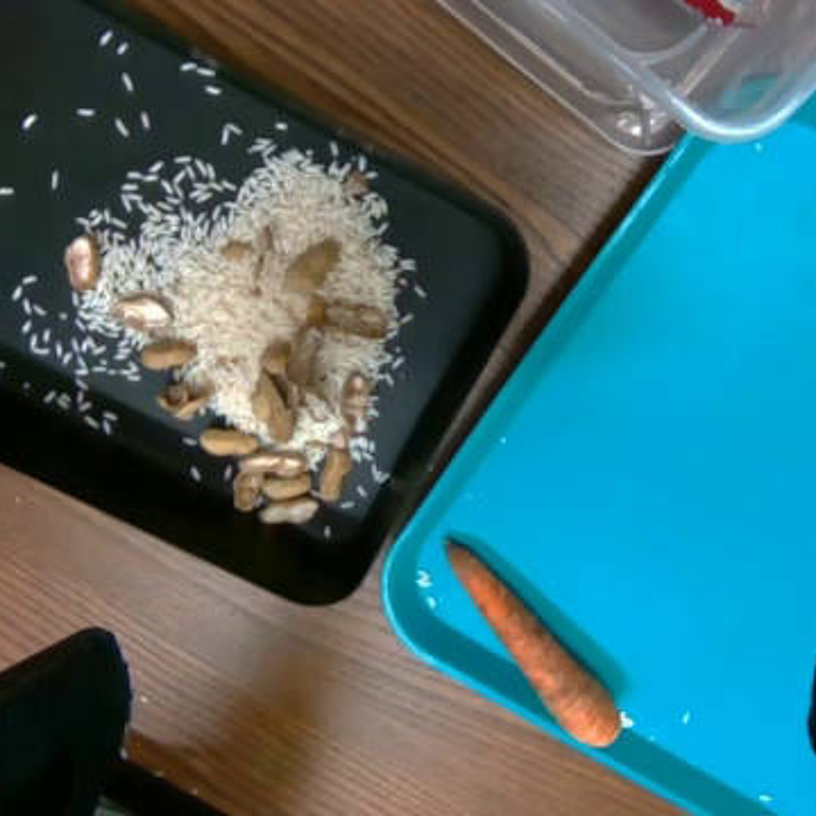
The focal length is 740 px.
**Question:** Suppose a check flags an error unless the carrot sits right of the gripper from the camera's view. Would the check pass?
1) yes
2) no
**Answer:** 1

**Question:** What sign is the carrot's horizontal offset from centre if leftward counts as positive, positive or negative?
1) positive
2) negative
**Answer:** 2

